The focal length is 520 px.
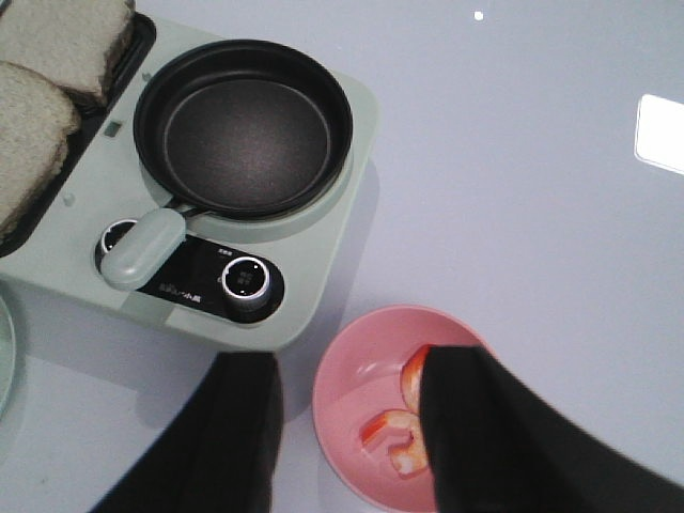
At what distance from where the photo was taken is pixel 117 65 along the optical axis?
44.5cm

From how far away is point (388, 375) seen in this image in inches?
15.51

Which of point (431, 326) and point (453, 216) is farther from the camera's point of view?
point (453, 216)

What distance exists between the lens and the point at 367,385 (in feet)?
1.280

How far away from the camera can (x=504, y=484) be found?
3.04 inches

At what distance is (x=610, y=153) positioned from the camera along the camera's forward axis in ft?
1.736

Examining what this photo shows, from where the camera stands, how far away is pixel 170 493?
0.233 ft

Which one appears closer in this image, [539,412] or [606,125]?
[539,412]

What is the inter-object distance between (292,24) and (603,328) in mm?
423

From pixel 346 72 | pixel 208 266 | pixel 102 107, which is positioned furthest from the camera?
pixel 346 72

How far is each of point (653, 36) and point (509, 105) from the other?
0.222 meters

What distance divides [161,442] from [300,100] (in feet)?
1.294

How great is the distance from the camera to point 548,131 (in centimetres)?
53.5

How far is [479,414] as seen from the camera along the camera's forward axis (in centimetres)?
9.1

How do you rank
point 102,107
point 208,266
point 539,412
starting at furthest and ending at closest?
point 102,107 → point 208,266 → point 539,412

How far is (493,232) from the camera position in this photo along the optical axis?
47.4 cm

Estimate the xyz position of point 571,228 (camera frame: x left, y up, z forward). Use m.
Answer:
(-0.212, 0.015, 0.484)

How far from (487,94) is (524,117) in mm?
44

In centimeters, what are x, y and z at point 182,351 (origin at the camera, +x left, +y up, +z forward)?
(11.9, -8.1, 40.1)

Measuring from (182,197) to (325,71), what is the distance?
16.0cm

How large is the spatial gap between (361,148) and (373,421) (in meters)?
0.212

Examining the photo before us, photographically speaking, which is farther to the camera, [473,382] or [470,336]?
[470,336]

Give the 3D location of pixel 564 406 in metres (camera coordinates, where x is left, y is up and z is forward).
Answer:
(-0.174, -0.125, 0.410)
